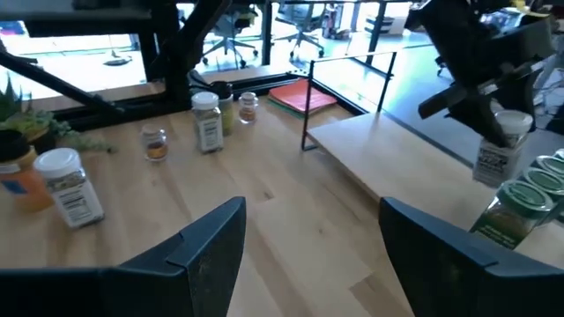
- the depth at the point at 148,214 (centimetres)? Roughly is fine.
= 42
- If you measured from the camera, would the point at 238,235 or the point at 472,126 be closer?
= point at 238,235
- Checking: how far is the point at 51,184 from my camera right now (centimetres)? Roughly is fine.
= 34
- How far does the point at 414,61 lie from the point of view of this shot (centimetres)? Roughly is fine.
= 369
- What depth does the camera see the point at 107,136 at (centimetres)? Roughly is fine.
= 57
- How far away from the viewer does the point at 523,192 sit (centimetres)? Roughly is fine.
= 29
